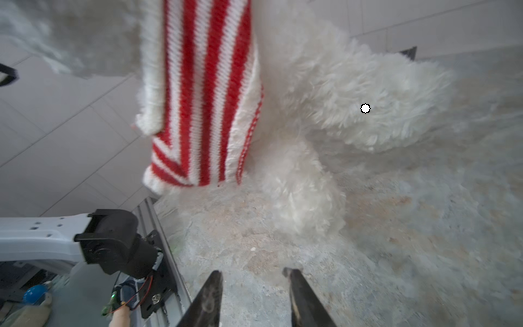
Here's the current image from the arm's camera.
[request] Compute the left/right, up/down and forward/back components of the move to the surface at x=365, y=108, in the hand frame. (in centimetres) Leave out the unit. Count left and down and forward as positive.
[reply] [-7.9, -7.0, 6.8]
